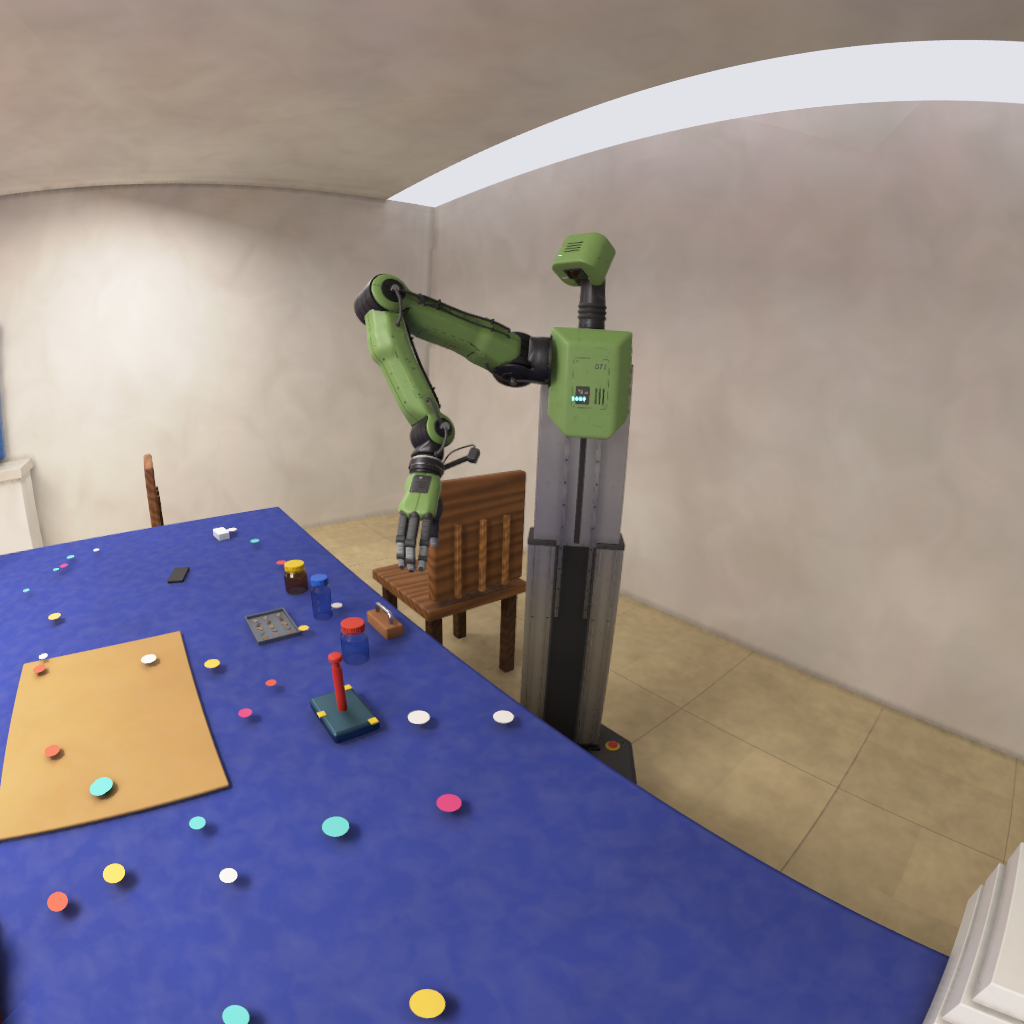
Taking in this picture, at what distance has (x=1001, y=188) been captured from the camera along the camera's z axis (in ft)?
4.05

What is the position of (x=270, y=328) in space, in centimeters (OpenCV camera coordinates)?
(-191.7, -145.6, 374.6)

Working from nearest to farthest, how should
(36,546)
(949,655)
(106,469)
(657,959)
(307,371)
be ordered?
(657,959) < (949,655) < (36,546) < (106,469) < (307,371)

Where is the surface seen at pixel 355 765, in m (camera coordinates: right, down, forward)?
(-0.283, 0.458, 0.857)

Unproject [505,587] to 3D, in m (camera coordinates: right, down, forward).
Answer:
(-0.028, 0.327, 2.284)

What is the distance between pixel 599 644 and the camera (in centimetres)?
149.2

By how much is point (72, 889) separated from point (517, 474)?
77.89 inches

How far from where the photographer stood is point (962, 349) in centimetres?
159.3

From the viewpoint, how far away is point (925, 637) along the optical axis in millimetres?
1886

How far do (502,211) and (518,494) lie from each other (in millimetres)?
2686

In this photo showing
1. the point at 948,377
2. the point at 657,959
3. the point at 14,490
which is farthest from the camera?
the point at 14,490

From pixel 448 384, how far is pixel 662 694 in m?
3.25

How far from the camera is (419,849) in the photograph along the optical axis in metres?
0.69

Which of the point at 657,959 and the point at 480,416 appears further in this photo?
the point at 480,416

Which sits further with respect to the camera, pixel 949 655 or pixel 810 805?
pixel 949 655

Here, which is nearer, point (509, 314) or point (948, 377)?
point (948, 377)

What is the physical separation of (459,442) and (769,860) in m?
3.89

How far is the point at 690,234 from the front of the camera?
8.307 ft

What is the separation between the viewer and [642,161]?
2639 mm

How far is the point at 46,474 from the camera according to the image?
2836 millimetres

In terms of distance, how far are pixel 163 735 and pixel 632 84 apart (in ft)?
9.98

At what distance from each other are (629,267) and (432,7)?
6.197 feet

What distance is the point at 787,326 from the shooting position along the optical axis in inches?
88.03
